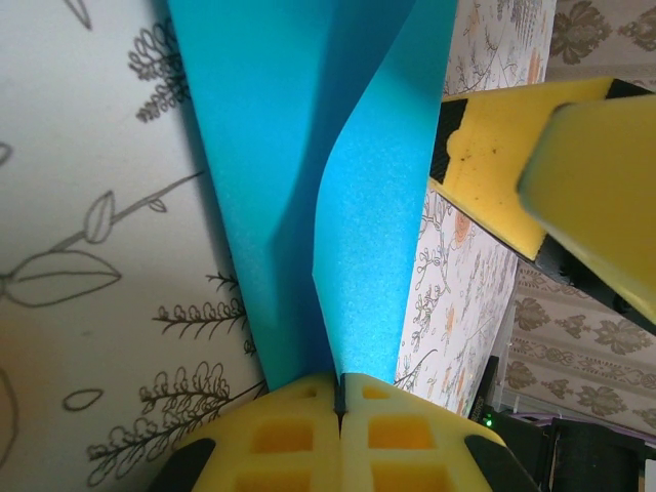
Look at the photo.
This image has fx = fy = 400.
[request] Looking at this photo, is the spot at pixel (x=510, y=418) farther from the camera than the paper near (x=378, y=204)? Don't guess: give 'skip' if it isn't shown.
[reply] Yes.
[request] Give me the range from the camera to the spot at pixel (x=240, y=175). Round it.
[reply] 6 cm.
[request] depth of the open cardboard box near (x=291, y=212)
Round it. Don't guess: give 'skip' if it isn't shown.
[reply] skip
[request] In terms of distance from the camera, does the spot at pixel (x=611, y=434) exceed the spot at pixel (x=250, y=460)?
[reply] Yes.
